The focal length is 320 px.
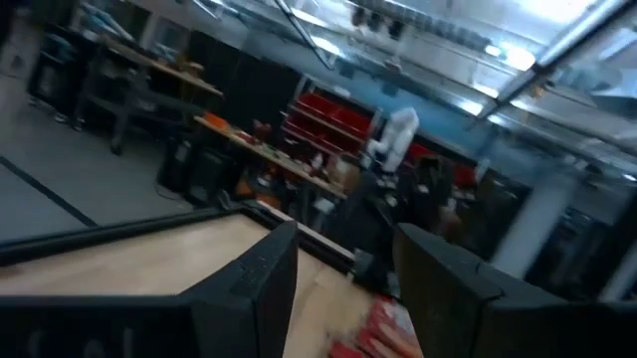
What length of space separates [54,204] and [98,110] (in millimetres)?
1962

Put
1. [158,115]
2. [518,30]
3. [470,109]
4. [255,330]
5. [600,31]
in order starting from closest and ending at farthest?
[255,330] → [600,31] → [518,30] → [158,115] → [470,109]

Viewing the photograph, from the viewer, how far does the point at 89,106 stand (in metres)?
3.48

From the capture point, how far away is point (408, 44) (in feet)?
14.08

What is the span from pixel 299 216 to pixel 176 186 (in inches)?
47.67

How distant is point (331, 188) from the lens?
9.787ft

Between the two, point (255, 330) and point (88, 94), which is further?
point (88, 94)

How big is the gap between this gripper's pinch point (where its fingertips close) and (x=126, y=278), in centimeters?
38.4

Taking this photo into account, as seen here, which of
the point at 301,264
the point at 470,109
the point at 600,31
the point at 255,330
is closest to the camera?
the point at 255,330

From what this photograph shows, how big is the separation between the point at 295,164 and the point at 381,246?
2.64 meters

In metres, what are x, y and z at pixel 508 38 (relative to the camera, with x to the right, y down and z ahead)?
(1.843, -1.414, 3.138)

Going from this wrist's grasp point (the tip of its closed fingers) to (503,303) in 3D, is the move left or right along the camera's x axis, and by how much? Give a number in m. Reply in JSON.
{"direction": "right", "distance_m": 0.022}

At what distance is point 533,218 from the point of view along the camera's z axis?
4375mm

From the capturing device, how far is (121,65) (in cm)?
346.5

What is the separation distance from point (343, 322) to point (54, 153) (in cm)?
315.5

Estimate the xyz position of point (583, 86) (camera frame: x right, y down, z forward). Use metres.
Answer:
(2.253, -0.822, 2.730)

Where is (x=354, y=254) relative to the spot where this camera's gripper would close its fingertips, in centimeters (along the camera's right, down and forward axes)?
(8.3, 17.9, 77.6)

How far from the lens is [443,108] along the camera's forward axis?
4.56 metres

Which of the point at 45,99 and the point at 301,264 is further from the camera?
the point at 45,99

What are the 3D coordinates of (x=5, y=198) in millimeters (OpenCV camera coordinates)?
(-1836, 96, 1859)

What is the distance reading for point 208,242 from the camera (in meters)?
0.58

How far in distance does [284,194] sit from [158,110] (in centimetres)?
178.3

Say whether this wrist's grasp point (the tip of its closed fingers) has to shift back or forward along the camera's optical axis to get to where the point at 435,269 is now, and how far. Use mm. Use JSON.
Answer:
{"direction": "back", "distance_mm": 34}

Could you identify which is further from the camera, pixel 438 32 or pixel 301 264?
pixel 438 32

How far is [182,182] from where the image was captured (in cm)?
311.0

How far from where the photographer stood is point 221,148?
3328mm

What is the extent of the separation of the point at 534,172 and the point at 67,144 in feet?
18.02
